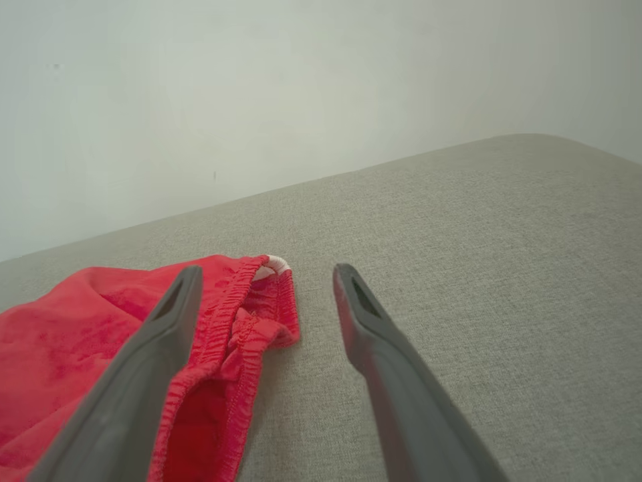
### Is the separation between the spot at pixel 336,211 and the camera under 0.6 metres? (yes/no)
Yes

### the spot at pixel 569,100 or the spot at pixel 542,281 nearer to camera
The spot at pixel 542,281

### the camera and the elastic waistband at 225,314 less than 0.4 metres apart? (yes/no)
Yes

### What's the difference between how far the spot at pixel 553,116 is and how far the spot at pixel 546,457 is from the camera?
About 0.485 metres

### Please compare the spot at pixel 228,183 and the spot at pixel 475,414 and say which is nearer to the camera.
The spot at pixel 475,414

